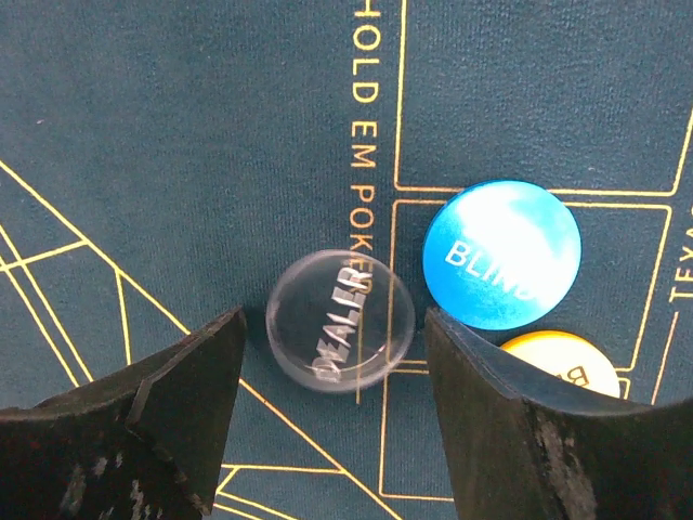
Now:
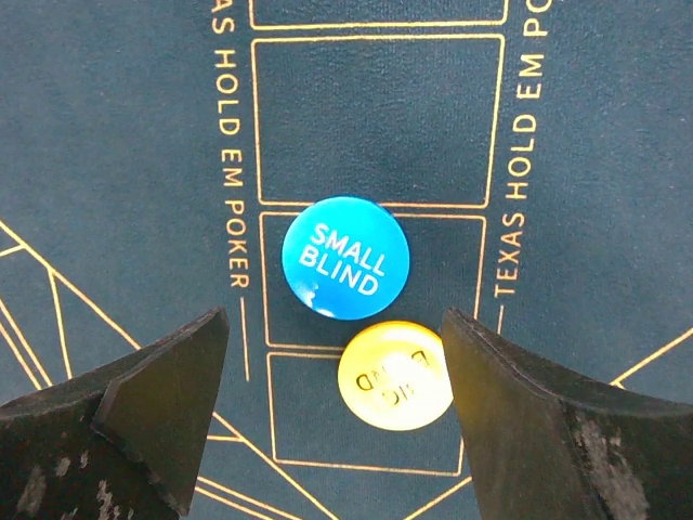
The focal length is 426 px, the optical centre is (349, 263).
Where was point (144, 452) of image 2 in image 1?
on the gripper
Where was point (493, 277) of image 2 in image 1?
[670, 279]
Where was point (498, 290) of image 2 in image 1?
[675, 294]
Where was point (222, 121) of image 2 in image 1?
[356, 86]
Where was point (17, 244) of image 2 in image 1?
[78, 239]
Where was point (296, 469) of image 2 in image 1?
[404, 504]
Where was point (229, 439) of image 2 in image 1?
[327, 471]
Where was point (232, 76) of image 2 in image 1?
[374, 28]
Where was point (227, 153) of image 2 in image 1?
[359, 125]
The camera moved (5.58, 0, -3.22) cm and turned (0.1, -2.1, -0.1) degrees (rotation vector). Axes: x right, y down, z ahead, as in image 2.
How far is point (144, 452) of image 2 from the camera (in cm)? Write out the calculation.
Match in image 1: it moves with the camera, so can't triangulate
Depth by eye ≈ 8.9 cm
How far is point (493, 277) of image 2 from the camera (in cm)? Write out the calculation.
Match in image 1: (670, 279)
Lens distortion: small
With the camera's turn undone = (670, 279) rotated by (-0.1, 2.1, 0.1) degrees = (695, 281)
Shift in x = 695 - 493 = 202 px
Pixels from centre = 695 - 349 = 346 px
Depth = (focal length × move right - pixels from centre × move ahead) / shift = (426 × 5.58 - 346 × (-3.22)) / 202 = (2377.08 - (-1114.12)) / 202 = 3491.2 / 202 = 17.3 cm
